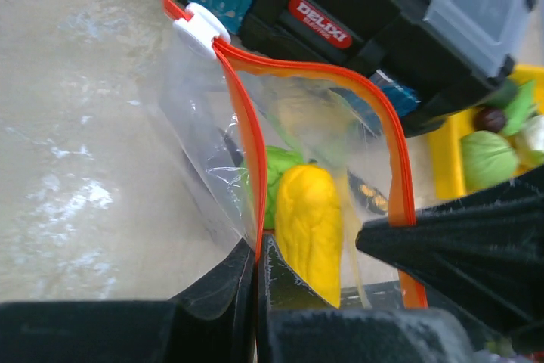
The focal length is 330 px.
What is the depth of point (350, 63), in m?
0.363
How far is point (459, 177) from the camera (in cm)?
51.1
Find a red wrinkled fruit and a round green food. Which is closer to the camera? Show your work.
Red wrinkled fruit: at (489, 120), depth ≈ 57.8 cm
Round green food: at (489, 158), depth ≈ 51.1 cm
Comparison: 51.1 < 57.8
Closer to the camera: round green food
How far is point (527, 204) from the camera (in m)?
0.126
